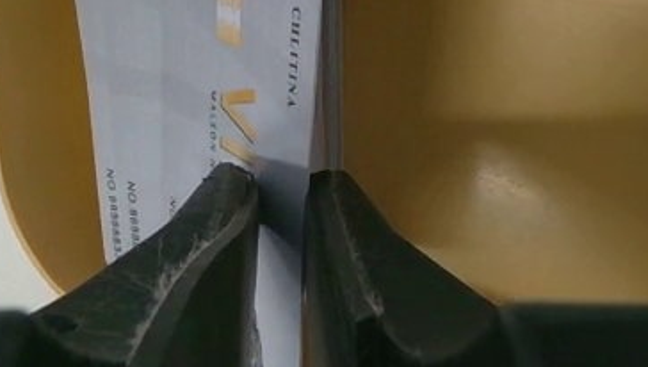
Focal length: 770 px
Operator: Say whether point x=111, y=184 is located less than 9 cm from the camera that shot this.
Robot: no
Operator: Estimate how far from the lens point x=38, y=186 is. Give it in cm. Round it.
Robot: 20 cm
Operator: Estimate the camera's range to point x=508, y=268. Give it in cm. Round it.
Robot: 18 cm
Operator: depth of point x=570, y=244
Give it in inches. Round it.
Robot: 7 in
